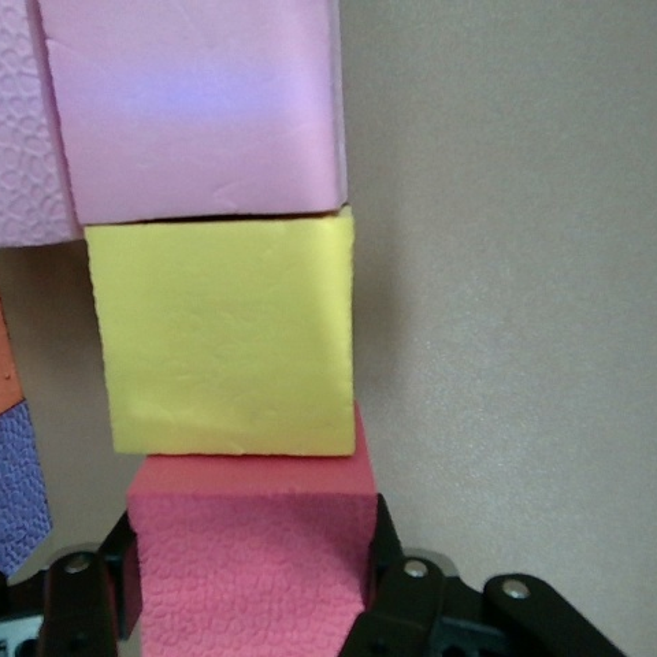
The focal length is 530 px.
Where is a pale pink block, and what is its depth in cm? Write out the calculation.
Position in the image: (200, 106)
Opposite edges: (59, 112), (339, 99)
Apparent size = sqrt((339 - 59)^2 + (112 - 99)^2) = 280 px
Actual size ≈ 6.1 cm
Distance from the camera = focal length * actual size / apparent size = 530 * 6.1 / 280 = 11.5 cm
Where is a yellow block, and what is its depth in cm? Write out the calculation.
Position in the image: (225, 315)
Opposite edges: (102, 348), (351, 331)
Apparent size = sqrt((351 - 102)^2 + (348 - 331)^2) = 250 px
Actual size ≈ 6.1 cm
Distance from the camera = focal length * actual size / apparent size = 530 * 6.1 / 250 = 12.9 cm
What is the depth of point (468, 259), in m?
0.17
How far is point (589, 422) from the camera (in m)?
0.18
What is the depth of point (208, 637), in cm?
13.9
